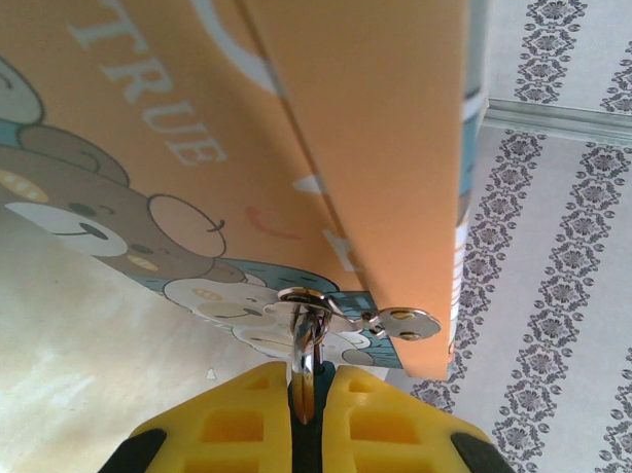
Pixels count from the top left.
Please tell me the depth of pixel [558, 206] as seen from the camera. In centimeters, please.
70.3
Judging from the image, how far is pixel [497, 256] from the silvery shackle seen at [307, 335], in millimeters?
707
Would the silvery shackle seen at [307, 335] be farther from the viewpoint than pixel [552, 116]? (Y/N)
N
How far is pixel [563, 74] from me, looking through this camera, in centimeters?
65.7
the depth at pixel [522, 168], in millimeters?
744
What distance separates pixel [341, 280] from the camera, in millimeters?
77
